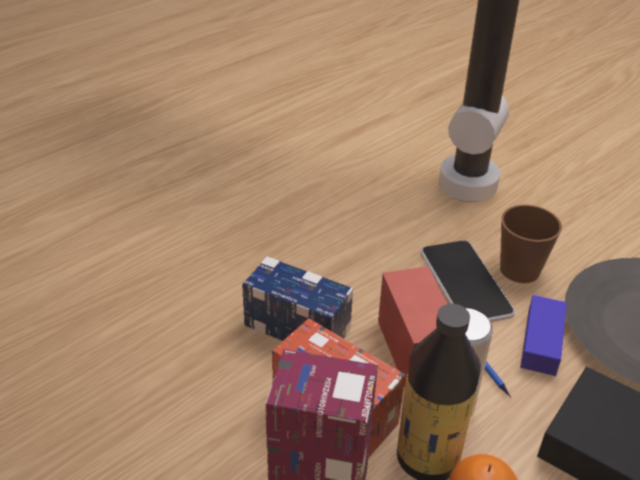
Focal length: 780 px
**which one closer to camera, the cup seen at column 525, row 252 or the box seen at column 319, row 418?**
The box

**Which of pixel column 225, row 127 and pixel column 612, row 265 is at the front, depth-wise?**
Pixel column 612, row 265

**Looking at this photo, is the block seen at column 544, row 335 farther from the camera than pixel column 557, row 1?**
No

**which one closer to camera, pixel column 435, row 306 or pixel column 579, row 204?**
Pixel column 435, row 306

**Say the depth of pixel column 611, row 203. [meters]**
About 1.210 m

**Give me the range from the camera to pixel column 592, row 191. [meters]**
About 1.234 m

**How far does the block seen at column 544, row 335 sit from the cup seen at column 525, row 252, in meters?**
About 0.123 m

